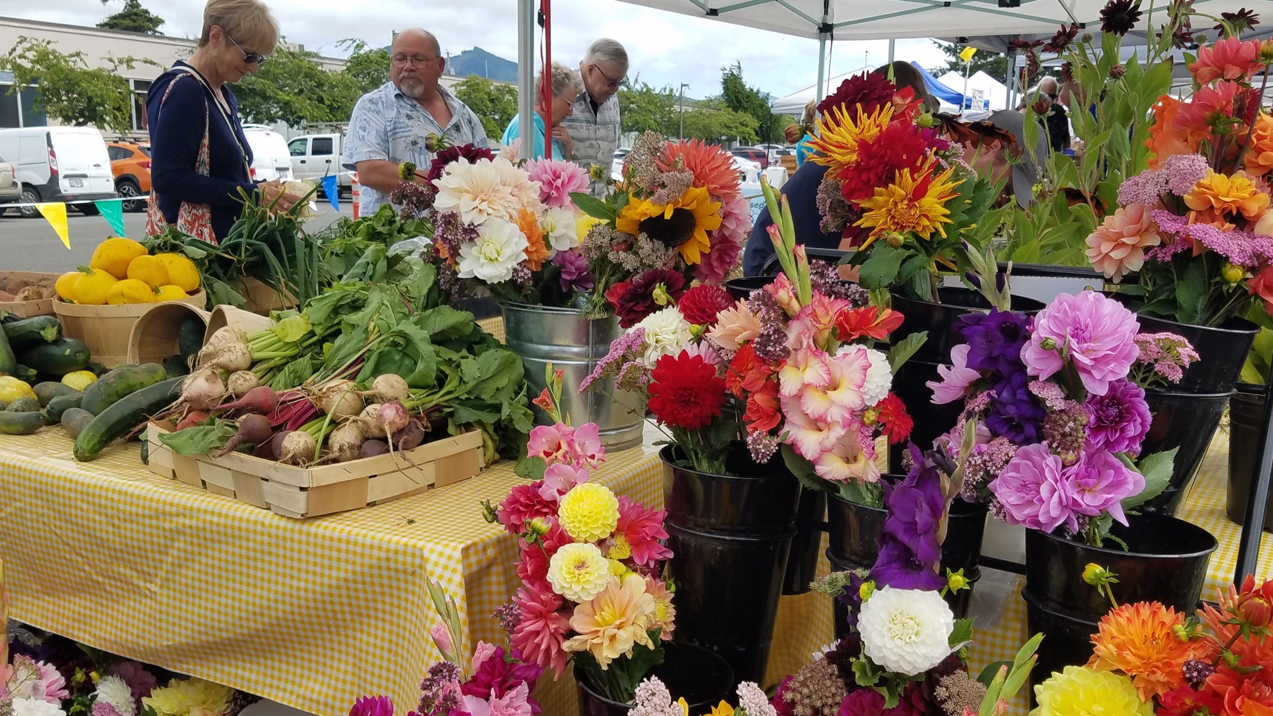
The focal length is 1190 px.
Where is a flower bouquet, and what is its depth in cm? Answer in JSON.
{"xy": [585, 564], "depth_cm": 138.2}
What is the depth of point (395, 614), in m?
1.690
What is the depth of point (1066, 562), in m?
1.318
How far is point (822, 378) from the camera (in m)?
1.281
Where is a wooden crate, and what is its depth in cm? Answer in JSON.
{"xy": [319, 478], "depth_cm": 168.4}
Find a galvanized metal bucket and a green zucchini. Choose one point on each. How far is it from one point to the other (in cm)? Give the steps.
Galvanized metal bucket: pixel (576, 365), depth ≈ 189.4 cm
Green zucchini: pixel (125, 417), depth ≈ 199.5 cm
Difference across the image ≈ 76.8 cm
Depth difference = 199.5 - 189.4 = 10.1 cm
Total distance = √(difference across the image² + depth difference²) = √(76.8² + 10.1²) = 77.5 cm
